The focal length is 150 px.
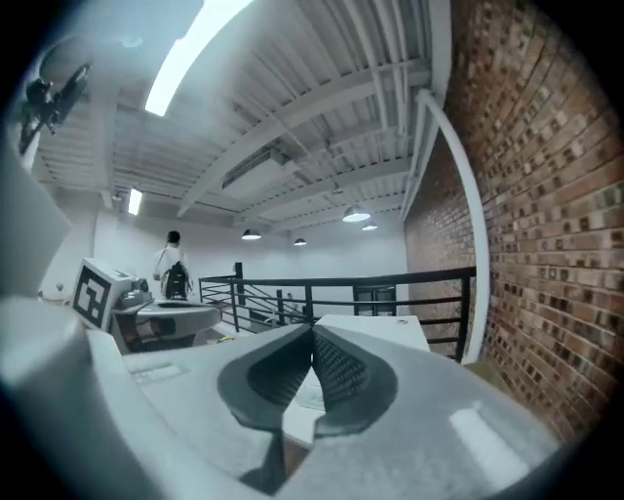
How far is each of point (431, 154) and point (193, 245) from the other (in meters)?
5.779

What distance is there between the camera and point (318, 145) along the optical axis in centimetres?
203.7

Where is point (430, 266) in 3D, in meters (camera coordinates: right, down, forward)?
(2.247, 0.297, 2.388)

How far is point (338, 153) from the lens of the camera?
93.54 inches

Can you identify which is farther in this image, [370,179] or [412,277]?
[370,179]

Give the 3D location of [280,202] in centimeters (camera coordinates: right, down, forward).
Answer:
(-89.8, -129.7, 381.8)

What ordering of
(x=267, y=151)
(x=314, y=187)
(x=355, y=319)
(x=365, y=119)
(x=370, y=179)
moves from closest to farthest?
(x=355, y=319), (x=365, y=119), (x=267, y=151), (x=370, y=179), (x=314, y=187)

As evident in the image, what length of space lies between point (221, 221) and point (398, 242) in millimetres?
6453

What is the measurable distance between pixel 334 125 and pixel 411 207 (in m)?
2.933

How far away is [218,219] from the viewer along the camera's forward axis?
4426 millimetres

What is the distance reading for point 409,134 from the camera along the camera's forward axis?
4.879 feet

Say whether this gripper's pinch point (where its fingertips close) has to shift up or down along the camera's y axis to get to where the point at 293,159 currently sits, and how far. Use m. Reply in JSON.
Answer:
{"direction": "up", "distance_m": 1.538}

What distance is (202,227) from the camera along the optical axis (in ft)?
13.005

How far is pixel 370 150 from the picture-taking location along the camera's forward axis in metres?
2.334

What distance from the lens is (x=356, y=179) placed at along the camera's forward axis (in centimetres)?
290.4

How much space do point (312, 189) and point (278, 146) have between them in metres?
1.472

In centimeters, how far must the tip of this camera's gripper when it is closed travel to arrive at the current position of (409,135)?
246.0

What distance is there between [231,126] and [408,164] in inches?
124.03

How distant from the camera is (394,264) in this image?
5.279m

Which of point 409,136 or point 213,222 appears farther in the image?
point 213,222

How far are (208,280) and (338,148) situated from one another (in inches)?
139.63

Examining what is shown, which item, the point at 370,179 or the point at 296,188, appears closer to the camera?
the point at 370,179

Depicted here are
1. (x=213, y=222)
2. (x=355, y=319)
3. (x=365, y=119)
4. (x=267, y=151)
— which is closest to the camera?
(x=355, y=319)

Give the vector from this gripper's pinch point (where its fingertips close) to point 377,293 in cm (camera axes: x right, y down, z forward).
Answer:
(296.6, 191.8, 622.1)

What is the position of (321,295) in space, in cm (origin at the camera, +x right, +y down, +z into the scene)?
(33.4, 193.4, 619.7)

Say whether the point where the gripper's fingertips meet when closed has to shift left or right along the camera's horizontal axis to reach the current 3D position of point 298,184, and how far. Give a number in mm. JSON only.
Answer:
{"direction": "left", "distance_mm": 350}

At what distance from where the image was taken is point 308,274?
21.256 feet
